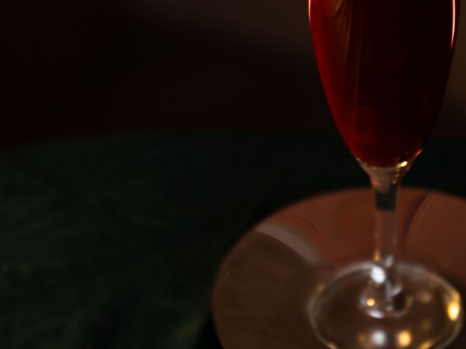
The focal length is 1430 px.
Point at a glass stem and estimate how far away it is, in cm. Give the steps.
Pixel: (385, 246)
Opposite edges: (383, 316), (385, 168)
Size in the image = √((385 - 383)² + (316 - 168)²) = 148 px
Physical size ≈ 5.5 cm
Depth = focal length × physical size / size in the image = 1430 × 5.5 / 148 = 53.1 cm
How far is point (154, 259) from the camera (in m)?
0.564
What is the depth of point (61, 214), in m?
0.592
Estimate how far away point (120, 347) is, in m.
0.523
